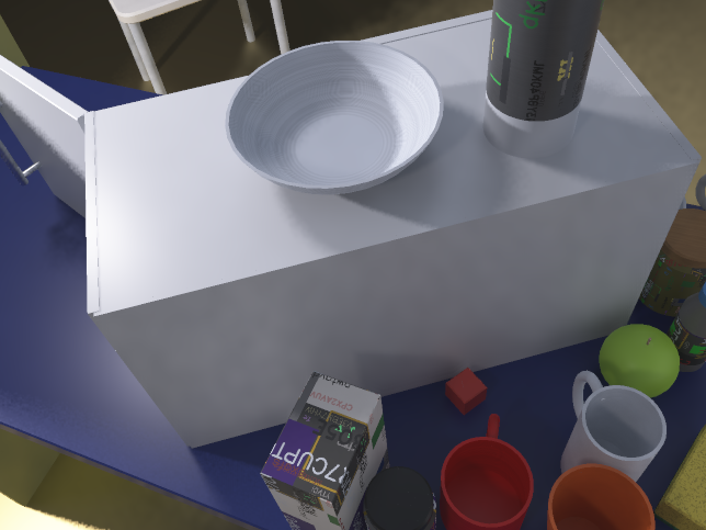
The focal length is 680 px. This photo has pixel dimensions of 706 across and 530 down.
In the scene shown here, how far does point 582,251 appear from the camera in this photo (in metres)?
0.602

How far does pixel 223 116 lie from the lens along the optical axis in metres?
0.625

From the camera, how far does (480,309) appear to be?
0.637 m

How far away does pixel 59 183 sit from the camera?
0.882 meters

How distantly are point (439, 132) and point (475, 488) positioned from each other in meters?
0.342

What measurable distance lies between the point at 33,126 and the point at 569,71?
590 mm

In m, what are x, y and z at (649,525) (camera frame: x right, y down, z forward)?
(0.234, 0.205, 0.536)

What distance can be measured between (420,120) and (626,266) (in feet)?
0.809

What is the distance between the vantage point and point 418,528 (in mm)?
552

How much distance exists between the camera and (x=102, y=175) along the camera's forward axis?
593mm

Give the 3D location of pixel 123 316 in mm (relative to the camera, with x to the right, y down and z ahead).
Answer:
(-174, 39, 513)

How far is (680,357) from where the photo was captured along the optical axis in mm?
699

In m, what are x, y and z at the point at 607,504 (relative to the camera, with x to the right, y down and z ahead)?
(0.224, 0.210, 0.596)

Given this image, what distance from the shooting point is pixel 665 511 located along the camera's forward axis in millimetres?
611

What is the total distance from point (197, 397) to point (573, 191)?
0.381m

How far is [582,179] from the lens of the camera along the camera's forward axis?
0.541m
